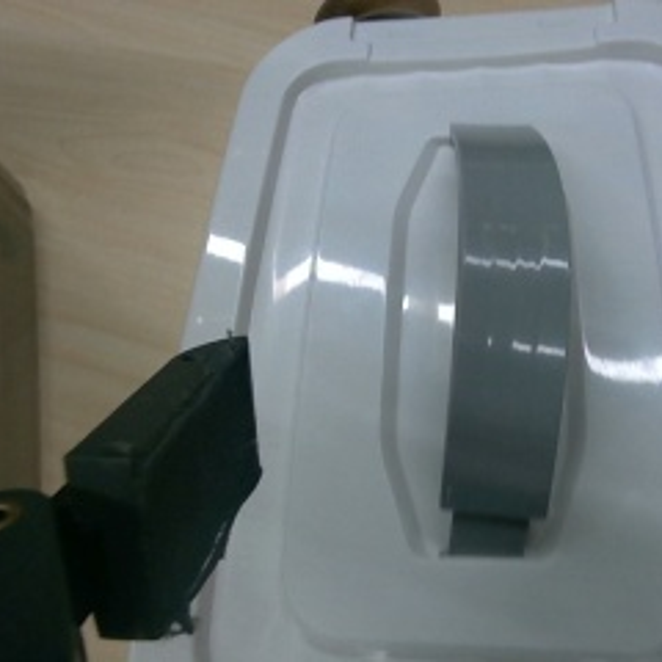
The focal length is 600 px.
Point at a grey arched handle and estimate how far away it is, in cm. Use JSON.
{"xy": [508, 337], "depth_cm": 12.9}
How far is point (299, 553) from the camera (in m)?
0.157
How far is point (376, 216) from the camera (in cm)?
19.0
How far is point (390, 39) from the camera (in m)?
0.213
